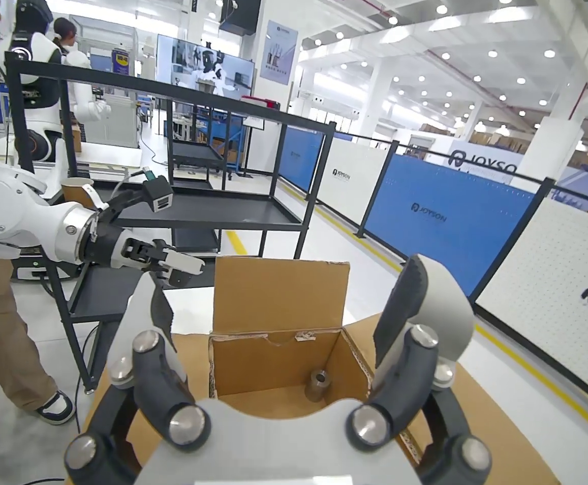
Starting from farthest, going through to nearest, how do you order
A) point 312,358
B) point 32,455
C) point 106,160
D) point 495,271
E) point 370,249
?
1. point 370,249
2. point 495,271
3. point 106,160
4. point 32,455
5. point 312,358

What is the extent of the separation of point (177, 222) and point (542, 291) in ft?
7.774

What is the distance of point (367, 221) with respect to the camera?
3.061 m

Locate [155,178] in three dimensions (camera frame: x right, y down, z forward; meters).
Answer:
(-0.207, -0.092, 0.356)

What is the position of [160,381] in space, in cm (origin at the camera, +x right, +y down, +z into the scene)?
(-3.9, 4.0, 6.8)

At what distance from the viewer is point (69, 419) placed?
2.507ft

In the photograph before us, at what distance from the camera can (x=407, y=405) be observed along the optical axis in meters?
0.063

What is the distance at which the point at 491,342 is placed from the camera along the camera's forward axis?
1.792 m

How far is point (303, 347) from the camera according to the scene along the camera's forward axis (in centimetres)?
43.3

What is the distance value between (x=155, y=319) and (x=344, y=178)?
340.0 centimetres

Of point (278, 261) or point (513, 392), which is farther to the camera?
point (513, 392)

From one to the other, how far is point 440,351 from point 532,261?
2382 millimetres

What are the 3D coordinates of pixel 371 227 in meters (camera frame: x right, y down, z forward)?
(0.916, -0.148, 3.013)

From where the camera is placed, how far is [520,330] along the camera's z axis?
1.804 m

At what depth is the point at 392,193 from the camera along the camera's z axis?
2.744m

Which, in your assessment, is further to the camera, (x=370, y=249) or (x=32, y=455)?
(x=370, y=249)

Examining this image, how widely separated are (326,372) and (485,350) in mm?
1875

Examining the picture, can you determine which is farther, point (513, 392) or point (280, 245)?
point (280, 245)

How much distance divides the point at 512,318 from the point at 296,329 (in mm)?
2264

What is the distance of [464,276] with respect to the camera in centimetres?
216.8

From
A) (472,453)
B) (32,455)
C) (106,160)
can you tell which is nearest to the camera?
(472,453)

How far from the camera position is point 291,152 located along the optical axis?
3961 millimetres

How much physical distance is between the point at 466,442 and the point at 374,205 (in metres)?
3.065
